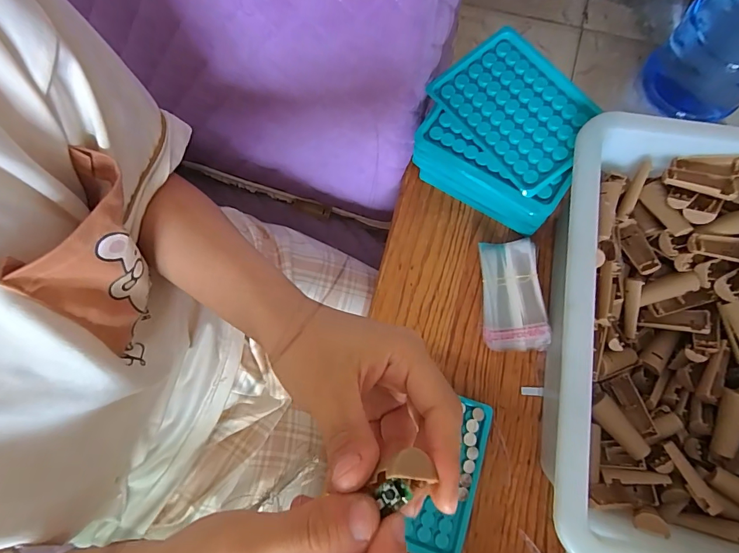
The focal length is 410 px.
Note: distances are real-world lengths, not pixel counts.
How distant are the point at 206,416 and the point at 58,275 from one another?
0.708ft

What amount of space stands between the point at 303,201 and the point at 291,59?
0.23 metres

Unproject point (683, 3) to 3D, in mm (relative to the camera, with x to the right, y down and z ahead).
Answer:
(798, -694, 1040)

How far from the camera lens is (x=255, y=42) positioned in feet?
1.09

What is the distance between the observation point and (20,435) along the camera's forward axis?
226 mm

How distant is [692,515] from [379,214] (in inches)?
16.18

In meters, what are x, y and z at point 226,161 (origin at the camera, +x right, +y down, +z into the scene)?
(-0.178, -0.144, 0.511)

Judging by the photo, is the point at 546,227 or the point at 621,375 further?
the point at 546,227

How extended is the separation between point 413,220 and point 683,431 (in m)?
0.29

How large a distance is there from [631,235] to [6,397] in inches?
17.60

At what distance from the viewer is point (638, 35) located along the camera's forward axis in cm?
101.5

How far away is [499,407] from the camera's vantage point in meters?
0.38

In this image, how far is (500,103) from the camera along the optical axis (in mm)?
345

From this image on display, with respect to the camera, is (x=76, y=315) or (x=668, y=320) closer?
(x=76, y=315)

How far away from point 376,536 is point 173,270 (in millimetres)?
225

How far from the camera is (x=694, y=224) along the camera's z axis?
0.32 metres

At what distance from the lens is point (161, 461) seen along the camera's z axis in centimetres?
37.7

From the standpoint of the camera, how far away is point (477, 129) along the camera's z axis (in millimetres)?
344

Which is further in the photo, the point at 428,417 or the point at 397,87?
the point at 397,87

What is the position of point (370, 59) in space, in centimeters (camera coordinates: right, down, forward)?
(0.1, -16.7, 31.4)

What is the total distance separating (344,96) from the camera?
0.35 m

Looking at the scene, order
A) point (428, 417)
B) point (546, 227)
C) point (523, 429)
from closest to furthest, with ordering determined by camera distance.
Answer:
point (428, 417)
point (523, 429)
point (546, 227)

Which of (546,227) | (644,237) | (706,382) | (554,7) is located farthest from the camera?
(554,7)
